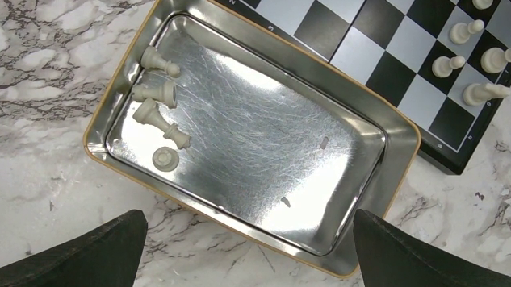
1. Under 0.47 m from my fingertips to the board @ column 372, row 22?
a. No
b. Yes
b
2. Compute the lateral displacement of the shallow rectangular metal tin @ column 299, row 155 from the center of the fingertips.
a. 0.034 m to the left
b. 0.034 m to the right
b
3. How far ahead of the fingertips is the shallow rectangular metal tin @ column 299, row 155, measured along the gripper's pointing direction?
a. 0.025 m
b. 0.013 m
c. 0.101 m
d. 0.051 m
c
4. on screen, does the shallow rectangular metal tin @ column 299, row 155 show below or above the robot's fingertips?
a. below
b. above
b
